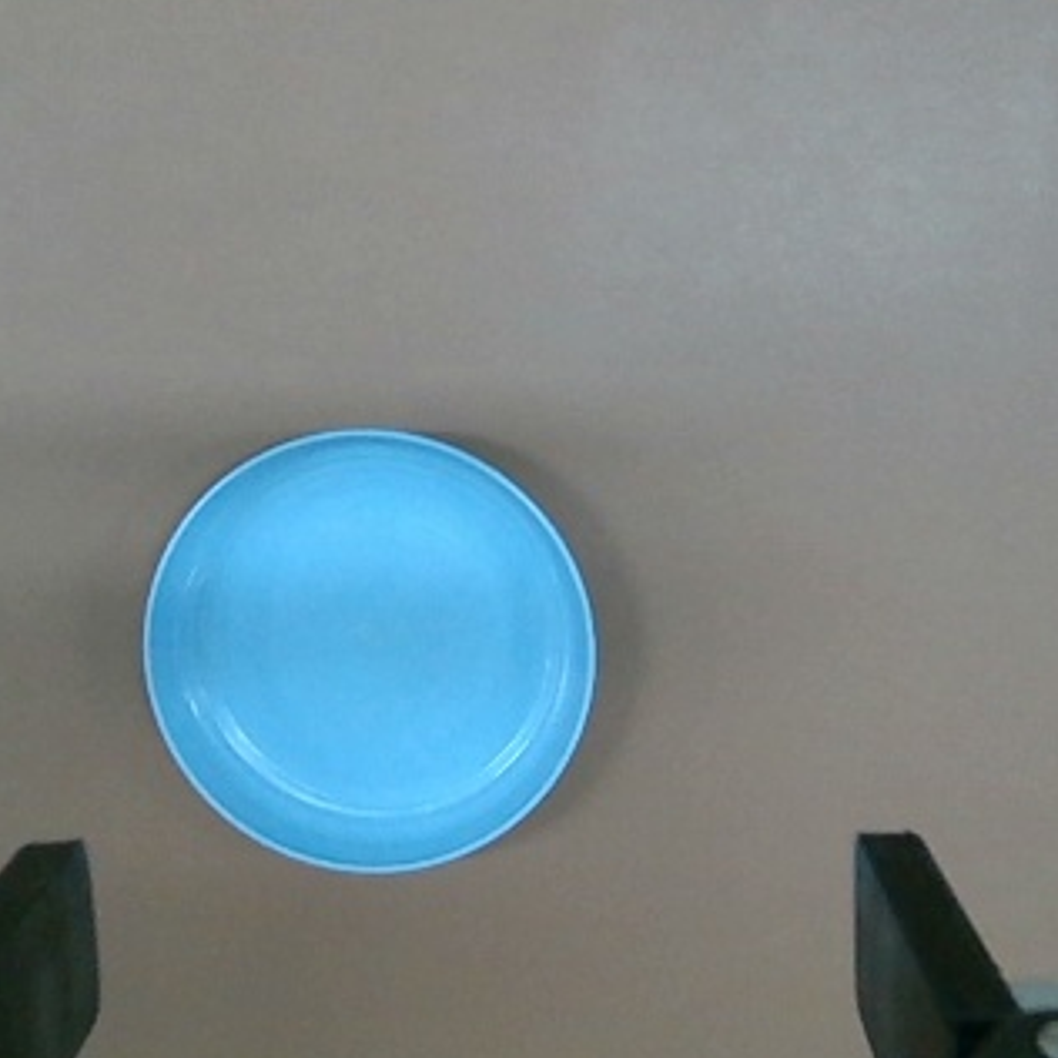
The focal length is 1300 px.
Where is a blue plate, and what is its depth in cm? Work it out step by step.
Position in the image: (366, 611)
Edge pixels: (210, 492), (528, 809)
Apparent size = √((528 - 210)² + (809 - 492)²) = 449 px
Real size ≈ 19.7 cm
Distance = focal length × real size / apparent size = 1300 × 19.7 / 449 = 57.0 cm
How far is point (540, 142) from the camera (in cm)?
56.9
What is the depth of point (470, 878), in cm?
59.4
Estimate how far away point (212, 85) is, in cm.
57.3
